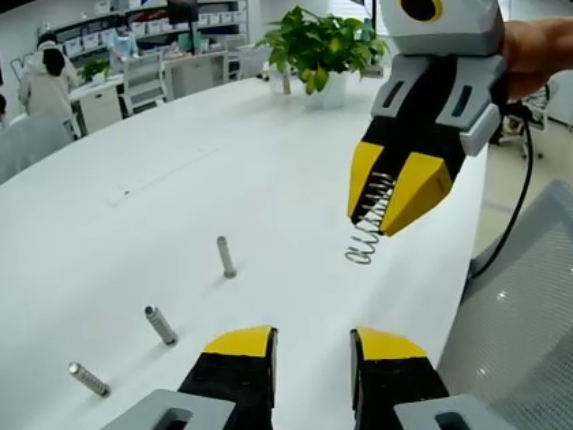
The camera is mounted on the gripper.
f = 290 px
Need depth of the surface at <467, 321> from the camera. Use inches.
approximately 10.6 inches
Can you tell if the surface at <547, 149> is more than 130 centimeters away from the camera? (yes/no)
yes
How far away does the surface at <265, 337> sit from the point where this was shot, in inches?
approximately 3.8 inches
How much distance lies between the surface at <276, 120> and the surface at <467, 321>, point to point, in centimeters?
approximately 70.7 centimeters
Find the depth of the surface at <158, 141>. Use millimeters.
approximately 741 millimeters
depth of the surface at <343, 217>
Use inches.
approximately 16.8 inches
